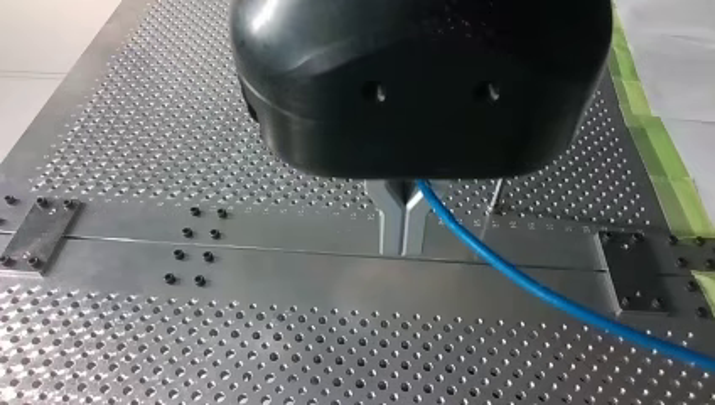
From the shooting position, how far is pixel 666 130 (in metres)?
0.682

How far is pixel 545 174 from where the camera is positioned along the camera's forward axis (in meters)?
0.625

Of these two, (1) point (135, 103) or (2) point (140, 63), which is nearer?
(1) point (135, 103)

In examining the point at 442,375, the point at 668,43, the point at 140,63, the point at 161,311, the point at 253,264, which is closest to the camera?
the point at 442,375

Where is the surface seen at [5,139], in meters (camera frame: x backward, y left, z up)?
(-1.633, 1.138, 0.252)

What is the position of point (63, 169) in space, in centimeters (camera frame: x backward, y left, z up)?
(-61.6, 35.9, 5.9)

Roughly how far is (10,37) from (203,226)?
1743 millimetres

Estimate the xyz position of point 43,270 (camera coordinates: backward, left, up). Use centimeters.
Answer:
(-52.0, 32.4, -5.3)

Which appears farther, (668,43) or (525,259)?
(668,43)

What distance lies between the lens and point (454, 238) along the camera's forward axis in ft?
1.832

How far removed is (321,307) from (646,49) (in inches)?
26.91

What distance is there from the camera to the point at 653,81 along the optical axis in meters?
0.758

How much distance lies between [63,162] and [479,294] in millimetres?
513

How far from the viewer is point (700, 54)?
2.706 ft

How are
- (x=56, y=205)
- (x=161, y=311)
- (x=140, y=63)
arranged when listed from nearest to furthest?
(x=161, y=311)
(x=56, y=205)
(x=140, y=63)

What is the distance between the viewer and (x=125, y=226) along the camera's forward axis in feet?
1.842

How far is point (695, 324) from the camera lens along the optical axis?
495 millimetres

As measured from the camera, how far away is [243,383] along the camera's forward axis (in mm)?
450

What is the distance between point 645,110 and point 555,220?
0.866 feet

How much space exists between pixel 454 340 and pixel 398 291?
0.073 m

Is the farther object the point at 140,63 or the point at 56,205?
the point at 140,63

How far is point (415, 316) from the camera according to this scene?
49.8 cm

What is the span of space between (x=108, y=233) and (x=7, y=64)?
1.713 metres
